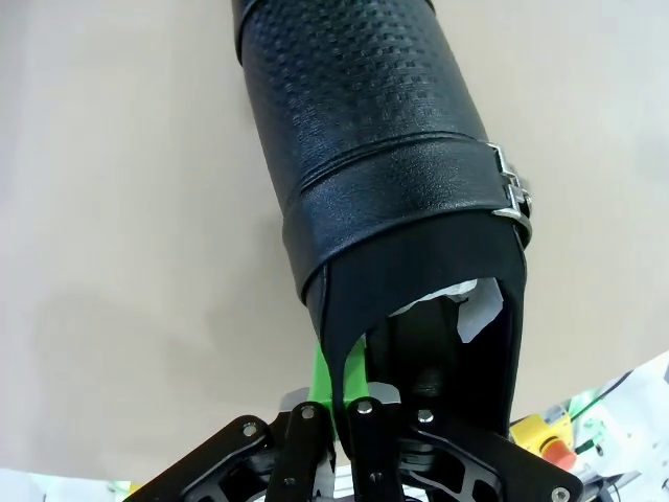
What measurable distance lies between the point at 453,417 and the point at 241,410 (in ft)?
0.513

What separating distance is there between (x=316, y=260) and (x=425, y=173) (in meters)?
0.037

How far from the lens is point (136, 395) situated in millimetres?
202

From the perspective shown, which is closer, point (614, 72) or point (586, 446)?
point (614, 72)

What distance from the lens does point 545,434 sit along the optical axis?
38.4 centimetres

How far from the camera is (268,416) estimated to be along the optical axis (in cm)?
21.7

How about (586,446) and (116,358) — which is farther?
(586,446)

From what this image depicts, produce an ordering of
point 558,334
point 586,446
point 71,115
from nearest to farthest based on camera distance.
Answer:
point 71,115, point 558,334, point 586,446

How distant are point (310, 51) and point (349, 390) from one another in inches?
4.09

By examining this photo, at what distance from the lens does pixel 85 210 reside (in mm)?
164

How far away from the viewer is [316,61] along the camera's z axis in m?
0.105

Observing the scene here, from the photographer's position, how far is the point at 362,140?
3.87 inches

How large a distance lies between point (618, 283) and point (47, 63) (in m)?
0.382

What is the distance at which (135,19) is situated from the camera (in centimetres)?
13.7

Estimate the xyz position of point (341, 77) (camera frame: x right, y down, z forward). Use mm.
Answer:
(1, -53, 103)

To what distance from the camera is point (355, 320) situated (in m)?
0.098

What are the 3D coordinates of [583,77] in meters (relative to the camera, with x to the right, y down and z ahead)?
(0.144, -0.105, 0.170)

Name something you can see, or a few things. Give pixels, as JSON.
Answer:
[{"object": "crumpled white paper stuffing", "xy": [480, 310]}]
